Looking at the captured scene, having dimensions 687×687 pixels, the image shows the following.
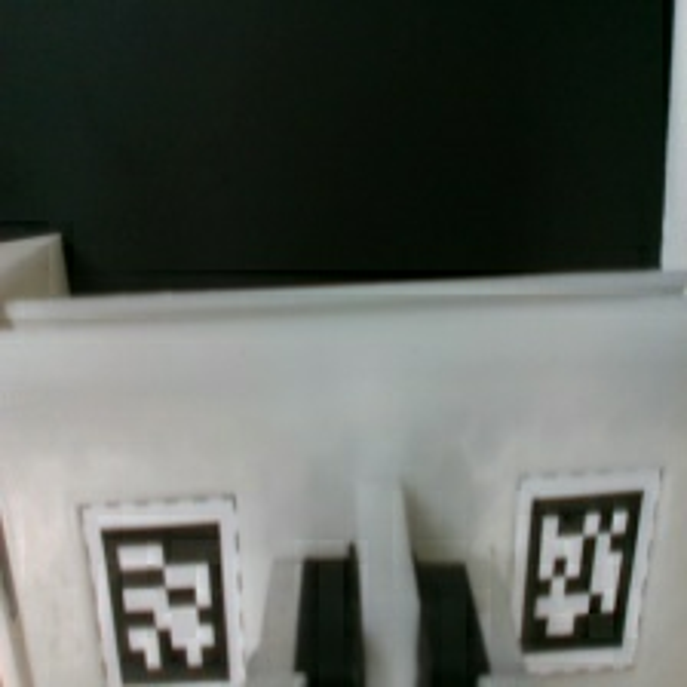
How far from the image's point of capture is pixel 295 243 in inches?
5.53

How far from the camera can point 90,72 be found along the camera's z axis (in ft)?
0.430

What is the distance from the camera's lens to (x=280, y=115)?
0.440 ft

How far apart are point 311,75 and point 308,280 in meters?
0.033

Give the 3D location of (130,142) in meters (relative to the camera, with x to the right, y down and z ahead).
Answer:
(-0.060, -0.030, 0.135)

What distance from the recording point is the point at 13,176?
135mm

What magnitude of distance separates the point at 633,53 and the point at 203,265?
12.4cm

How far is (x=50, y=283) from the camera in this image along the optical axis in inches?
5.29

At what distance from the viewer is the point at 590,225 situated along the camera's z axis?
14.0 cm

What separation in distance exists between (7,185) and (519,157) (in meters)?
0.144

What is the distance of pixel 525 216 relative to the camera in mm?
140

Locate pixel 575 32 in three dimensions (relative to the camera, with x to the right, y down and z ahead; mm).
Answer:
(62, -47, 132)

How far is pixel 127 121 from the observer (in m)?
0.134

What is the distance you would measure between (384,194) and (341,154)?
0.54 inches

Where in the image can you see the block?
(384, 581)
